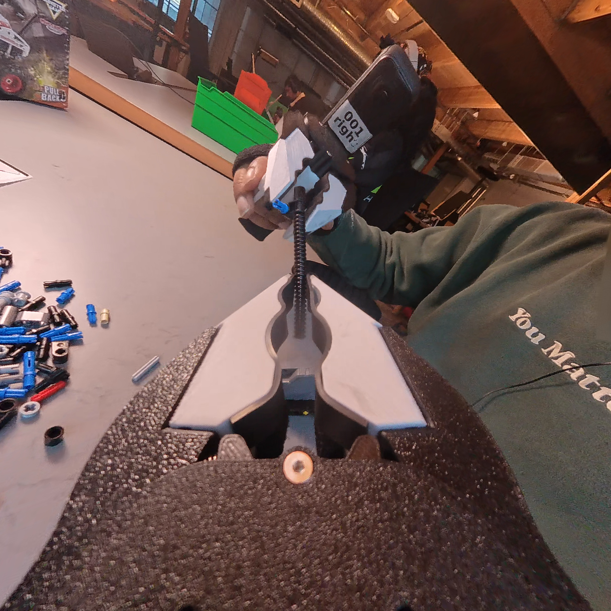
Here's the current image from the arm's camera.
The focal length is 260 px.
Question: depth from camera for pixel (242, 187)
Give it in millimeters.
Answer: 214 mm

Question: How far does pixel (433, 246) lie from the point of view of this shot in millimeters?
Answer: 421 mm

Question: What's farther from the viewpoint: pixel (240, 97) or pixel (361, 282)?
Answer: Pixel (240, 97)

Question: Please identify which of pixel (398, 357) and pixel (93, 115) is nearest the camera.
Answer: Pixel (398, 357)

